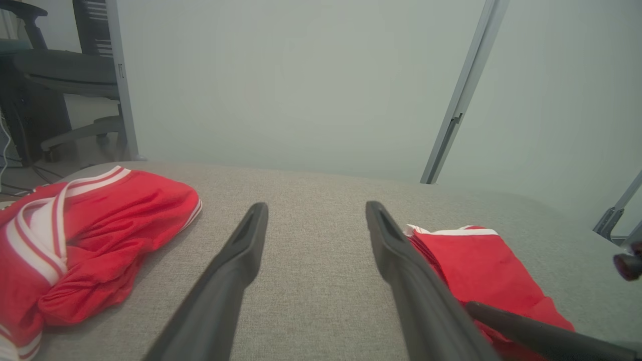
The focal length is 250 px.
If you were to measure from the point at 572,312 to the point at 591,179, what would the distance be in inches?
44.68

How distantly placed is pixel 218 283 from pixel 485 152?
3.406 feet

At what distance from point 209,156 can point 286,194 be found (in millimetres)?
490

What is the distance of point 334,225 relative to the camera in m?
0.342

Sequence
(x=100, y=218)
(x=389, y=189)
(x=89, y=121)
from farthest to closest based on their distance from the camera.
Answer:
1. (x=89, y=121)
2. (x=389, y=189)
3. (x=100, y=218)

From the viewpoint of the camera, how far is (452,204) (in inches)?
18.42

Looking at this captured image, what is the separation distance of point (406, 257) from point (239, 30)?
743 millimetres

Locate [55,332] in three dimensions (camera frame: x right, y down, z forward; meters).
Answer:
(-0.206, 0.109, 0.177)

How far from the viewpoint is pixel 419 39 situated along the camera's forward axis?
683 millimetres

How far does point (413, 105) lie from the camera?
2.527 feet

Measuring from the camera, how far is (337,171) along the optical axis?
0.847 meters

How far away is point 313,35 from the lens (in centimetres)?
65.1

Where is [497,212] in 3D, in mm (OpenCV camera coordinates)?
(340, 41, 471)

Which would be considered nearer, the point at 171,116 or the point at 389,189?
the point at 389,189

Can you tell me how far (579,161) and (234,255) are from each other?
53.97 inches

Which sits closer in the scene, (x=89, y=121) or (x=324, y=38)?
(x=324, y=38)

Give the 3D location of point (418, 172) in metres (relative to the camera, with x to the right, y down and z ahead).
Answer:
(0.349, -0.071, 0.891)

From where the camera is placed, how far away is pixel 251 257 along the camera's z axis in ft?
0.267

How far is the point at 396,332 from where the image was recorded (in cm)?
22.3

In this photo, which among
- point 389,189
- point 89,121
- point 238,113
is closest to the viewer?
point 389,189

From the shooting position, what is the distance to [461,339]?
5.2 cm

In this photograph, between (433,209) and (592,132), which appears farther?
(592,132)

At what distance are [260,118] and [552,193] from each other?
1.212m
